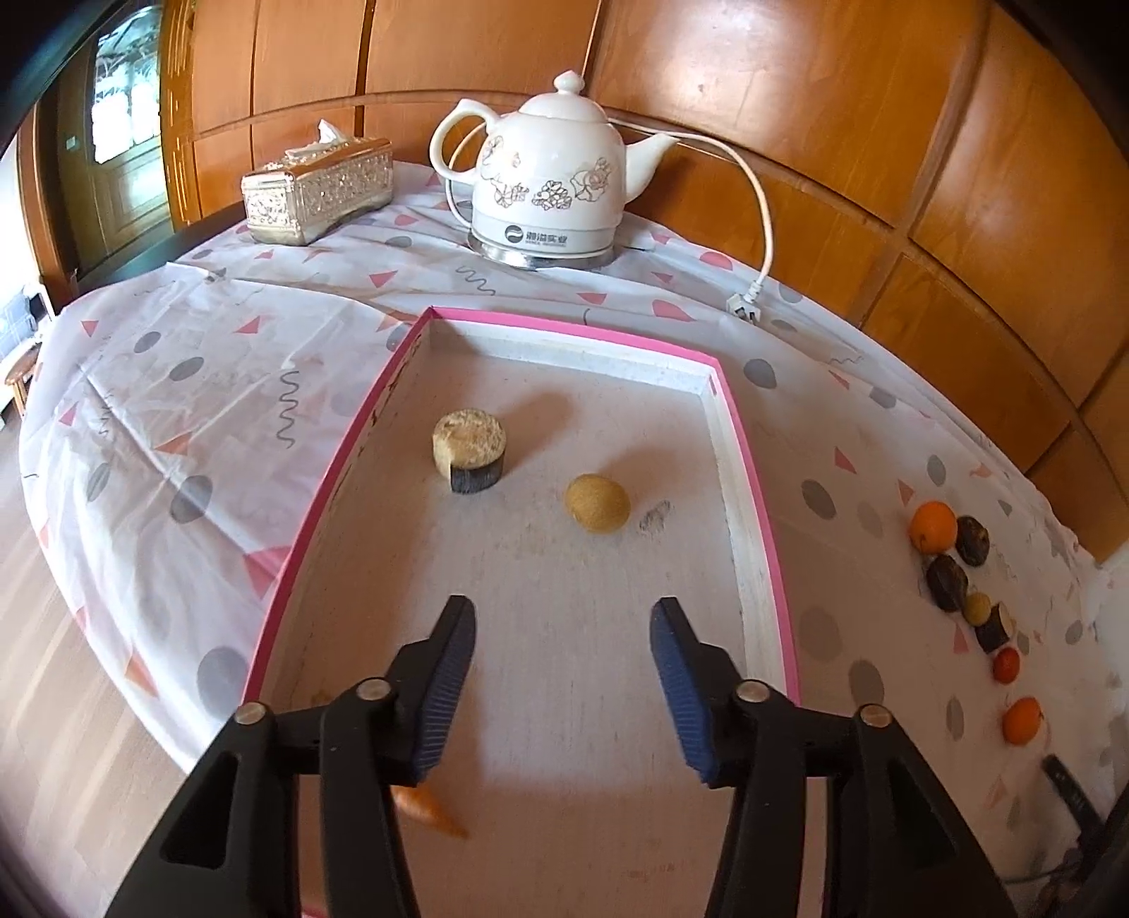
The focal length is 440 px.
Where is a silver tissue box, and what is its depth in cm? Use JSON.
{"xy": [318, 189], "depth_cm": 32.6}
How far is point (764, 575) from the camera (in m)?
0.17
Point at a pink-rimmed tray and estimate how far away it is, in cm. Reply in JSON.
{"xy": [746, 475], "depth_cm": 19.6}
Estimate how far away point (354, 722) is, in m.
0.06
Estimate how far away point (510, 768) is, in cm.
12.7
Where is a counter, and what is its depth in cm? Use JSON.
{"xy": [212, 368], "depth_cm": 22.4}
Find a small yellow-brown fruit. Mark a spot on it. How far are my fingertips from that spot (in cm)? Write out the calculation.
Where the fingertips would meet: pixel (560, 605), depth ≈ 13.1 cm
Small yellow-brown fruit: pixel (597, 502), depth ≈ 17.9 cm
Forward = object depth - fingertip depth = 17.9 - 13.1 = 4.8 cm
Right of the fingertips ≈ 1.5 cm
Down from the fingertips ≈ -3.0 cm
Straight-line distance = sqrt(forward^2 + right^2 + down^2) = sqrt(4.8^2 + 1.5^2 + (-3.0)^2) = 5.9 cm
